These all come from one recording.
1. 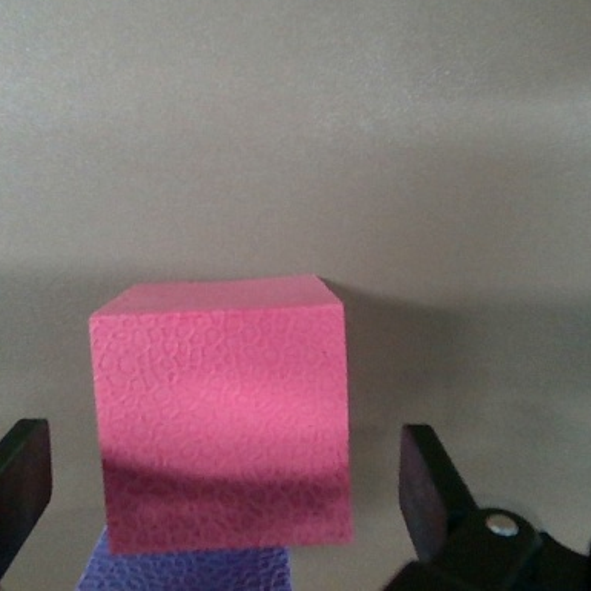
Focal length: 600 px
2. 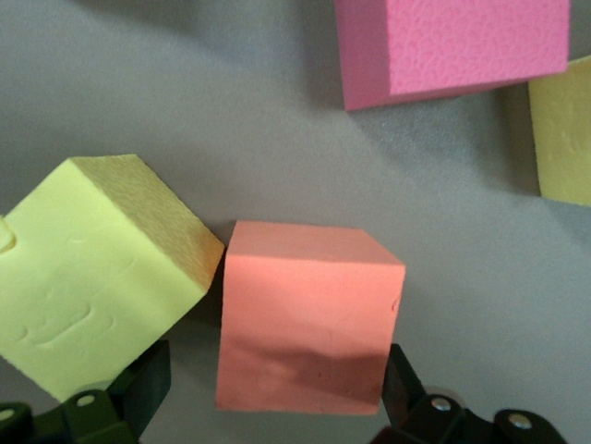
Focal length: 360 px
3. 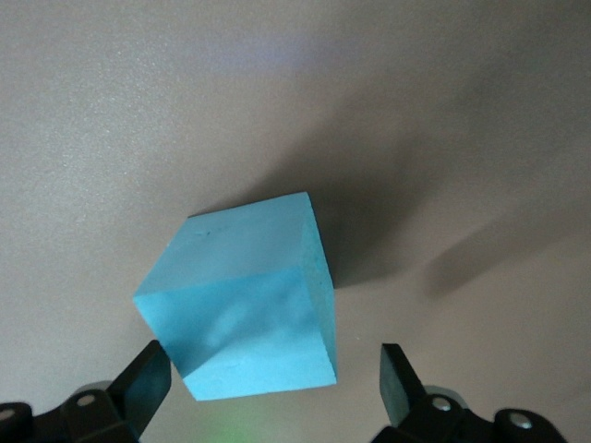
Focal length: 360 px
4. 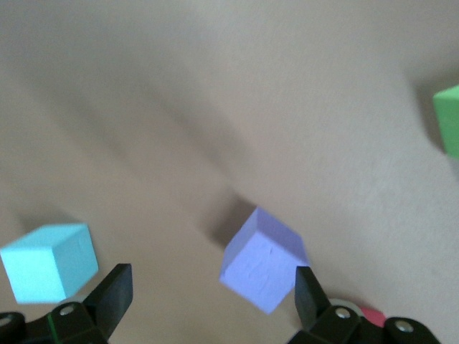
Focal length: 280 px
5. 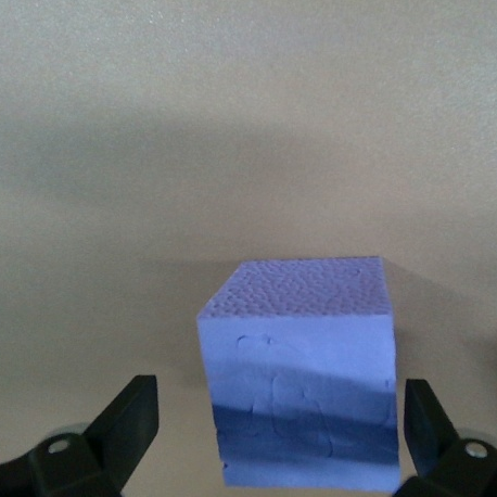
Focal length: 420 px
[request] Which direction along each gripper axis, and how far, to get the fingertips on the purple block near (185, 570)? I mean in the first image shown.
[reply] 1.2 cm to the left, 3.2 cm down, 0.4 cm back
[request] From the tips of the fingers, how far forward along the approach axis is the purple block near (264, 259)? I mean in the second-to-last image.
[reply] ~7.8 cm
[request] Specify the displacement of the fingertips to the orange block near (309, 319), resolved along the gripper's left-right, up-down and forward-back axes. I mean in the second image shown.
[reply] 1.4 cm to the right, 3.3 cm up, 3.7 cm back
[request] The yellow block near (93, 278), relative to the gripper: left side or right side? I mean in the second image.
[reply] Left
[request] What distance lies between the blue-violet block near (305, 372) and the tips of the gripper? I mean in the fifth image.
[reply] ~4.5 cm
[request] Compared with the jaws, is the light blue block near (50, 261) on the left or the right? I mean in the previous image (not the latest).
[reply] Left
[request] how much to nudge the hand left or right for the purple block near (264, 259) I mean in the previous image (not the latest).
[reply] 3.9 cm to the right
